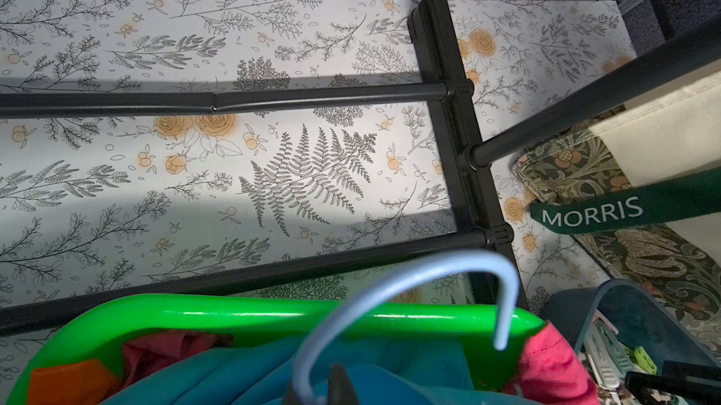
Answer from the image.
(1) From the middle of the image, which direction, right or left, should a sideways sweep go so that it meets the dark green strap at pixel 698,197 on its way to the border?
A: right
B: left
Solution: A: right
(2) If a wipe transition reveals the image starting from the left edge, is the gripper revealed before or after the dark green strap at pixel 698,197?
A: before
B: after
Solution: A: before
